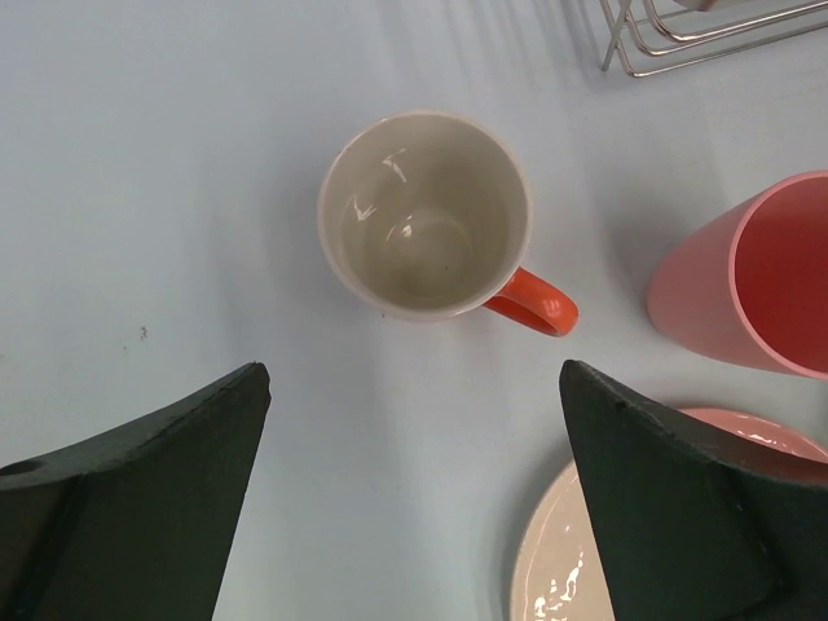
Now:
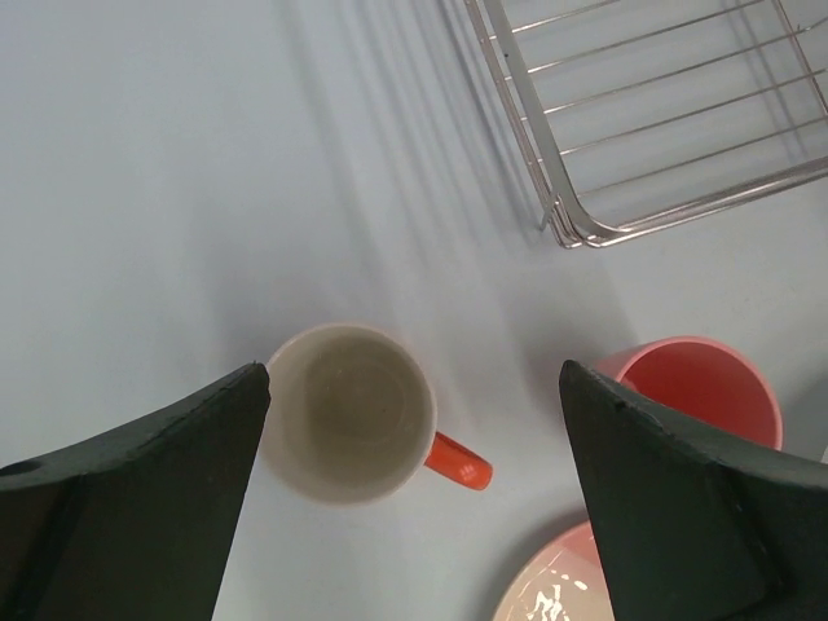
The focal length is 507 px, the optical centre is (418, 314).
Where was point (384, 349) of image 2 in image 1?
[467, 172]
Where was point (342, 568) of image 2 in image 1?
[380, 433]
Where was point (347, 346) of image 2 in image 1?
[423, 168]
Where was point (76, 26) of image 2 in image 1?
out of view
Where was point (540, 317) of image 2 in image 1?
[628, 189]
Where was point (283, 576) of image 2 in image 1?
[316, 433]
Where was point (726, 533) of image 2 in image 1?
on the gripper
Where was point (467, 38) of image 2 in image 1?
out of view
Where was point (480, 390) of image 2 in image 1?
[553, 260]
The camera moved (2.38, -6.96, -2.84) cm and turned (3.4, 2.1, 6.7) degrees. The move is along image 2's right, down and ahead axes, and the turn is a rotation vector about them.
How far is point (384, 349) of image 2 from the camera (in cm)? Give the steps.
Match in image 1: (467, 172)
Lens distortion: small
Without the rotation = (467, 172) rotated by (-3.4, -2.1, -6.7) degrees = (433, 201)
Disparity in y = 201 - 349 = -148 px
Pixels from centre = 201 - 314 = -113 px
Depth = (focal length * move down - pixels from centre * move ahead) / disparity = (507 * (-6.96) - (-113) * (-2.84)) / (-148) = (-3528.72 - 320.92) / (-148) = -3849.64 / (-148) = 26.0 cm
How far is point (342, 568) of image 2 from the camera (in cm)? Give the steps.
Match in image 1: (380, 433)
Lens distortion: small
Without the rotation = (380, 433) rotated by (-3.4, -2.1, -6.7) degrees = (377, 470)
Disparity in y = 470 - 568 = -98 px
Pixels from centre = 470 - 314 = 156 px
Depth = (focal length * move down - pixels from centre * move ahead) / disparity = (507 * (-6.96) - 156 * (-2.84)) / (-98) = (-3528.72 - (-443.04)) / (-98) = -3085.68 / (-98) = 31.5 cm
